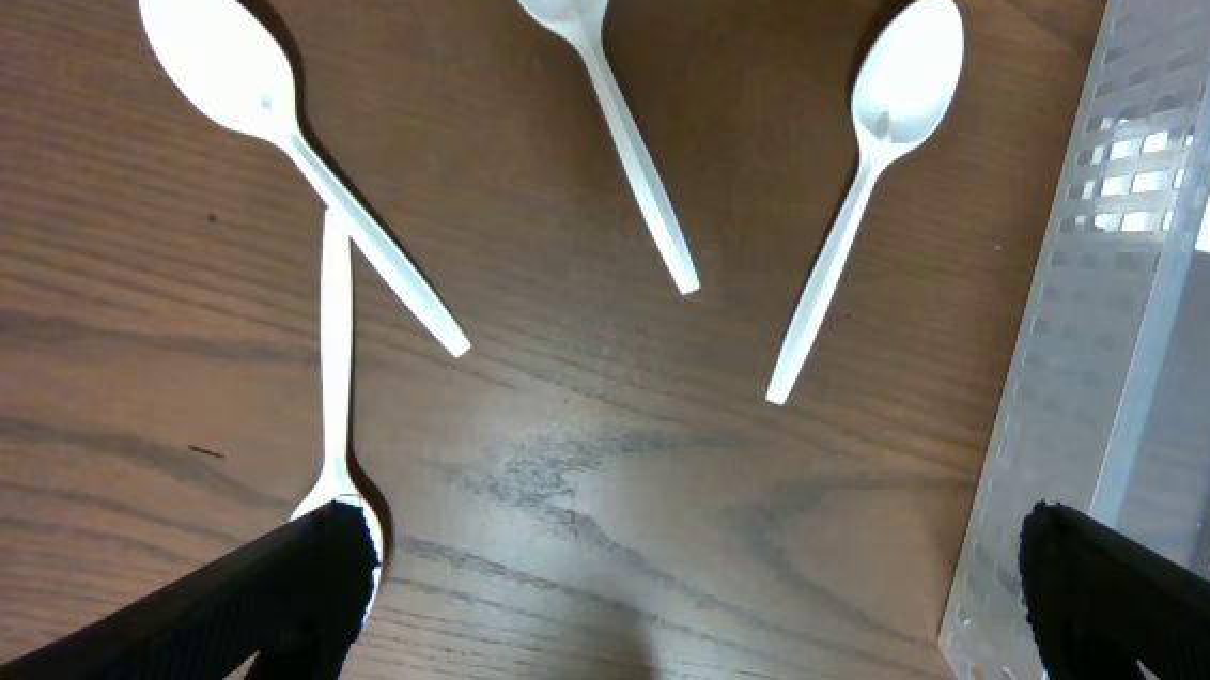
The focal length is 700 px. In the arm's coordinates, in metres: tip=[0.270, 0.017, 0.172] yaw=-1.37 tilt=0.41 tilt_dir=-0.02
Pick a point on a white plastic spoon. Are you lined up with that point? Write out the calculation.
White plastic spoon: at (221, 56)
Going straight down, the gripper lands at: (646, 353)
Error right in the image ≈ -0.154 m
Error up in the image ≈ 0.110 m
Image right, in the arm's axes = (cos(yaw), sin(yaw)) = (cos(-1.37), sin(-1.37)) = (0.199, -0.980)
Image up, in the arm's axes = (-sin(yaw), cos(yaw)) = (0.980, 0.199)
Move = error right * image right + error up * image up = -0.154 * (0.199, -0.980) + 0.110 * (0.980, 0.199) = (0.077, 0.173) m
Target = tip + move = (0.270, 0.017) + (0.077, 0.173) = (0.347, 0.190) m
Length of the move = sqrt(0.077^2 + 0.173^2) = 0.189 m
Lined up (within 0.02 m)? 0.189 >= 0.02, so no
